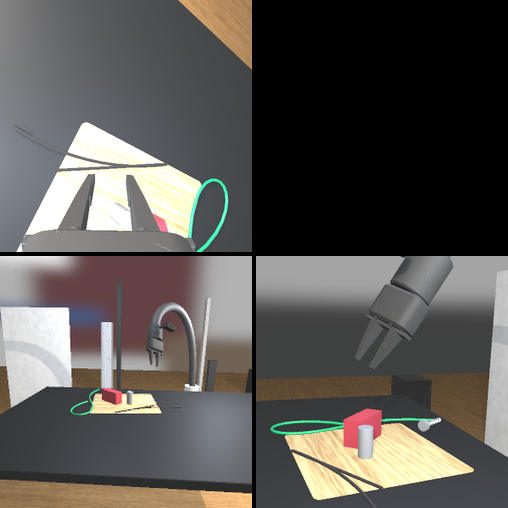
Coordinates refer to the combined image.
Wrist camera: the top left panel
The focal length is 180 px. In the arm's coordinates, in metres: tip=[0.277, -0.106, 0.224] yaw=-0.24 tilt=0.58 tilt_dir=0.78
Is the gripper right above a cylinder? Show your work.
Cylinder: pixel (121, 216)
Spot straight below the gripper: (76, 166)
Offset right in the picture ≈ 0.069 m
Offset up in the picture ≈ -0.078 m
Picture right, in the arm's axes = (cos(yaw), sin(yaw)) = (cos(-0.24), sin(-0.24)) = (0.971, -0.238)
Picture up, in the arm's axes = (-sin(yaw), cos(yaw)) = (0.238, 0.971)
Move = offset right × picture right + offset up × picture up = 0.069 × (0.971, -0.238) + (-0.078) × (0.238, 0.971) = (0.048, -0.092) m
Goal = tip + move = (0.277, -0.106) + (0.048, -0.092) = (0.325, -0.198) m
Distance to move = √(0.048² + (-0.092)²) = 0.104 m
Lined up (within 0.02 m)? 0.104 ≥ 0.02, so no
